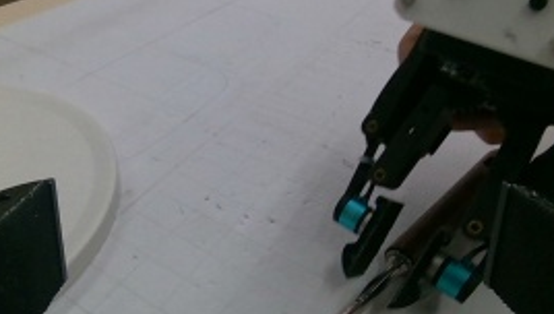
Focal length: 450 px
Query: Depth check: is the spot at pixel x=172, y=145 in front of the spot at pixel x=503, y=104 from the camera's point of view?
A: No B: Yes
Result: A: No
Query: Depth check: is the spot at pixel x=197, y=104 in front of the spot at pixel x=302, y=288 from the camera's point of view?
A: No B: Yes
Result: A: No
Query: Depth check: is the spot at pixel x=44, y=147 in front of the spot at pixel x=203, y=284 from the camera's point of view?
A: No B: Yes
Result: A: No
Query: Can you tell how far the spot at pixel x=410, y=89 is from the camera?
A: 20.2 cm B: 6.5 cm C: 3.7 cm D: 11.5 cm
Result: A: 20.2 cm
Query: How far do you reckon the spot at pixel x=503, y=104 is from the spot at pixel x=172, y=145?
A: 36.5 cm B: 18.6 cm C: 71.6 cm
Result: B: 18.6 cm
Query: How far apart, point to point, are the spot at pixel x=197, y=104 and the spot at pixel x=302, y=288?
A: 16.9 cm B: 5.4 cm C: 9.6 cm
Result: A: 16.9 cm
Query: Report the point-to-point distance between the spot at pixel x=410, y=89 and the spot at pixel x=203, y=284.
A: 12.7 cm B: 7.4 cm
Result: A: 12.7 cm
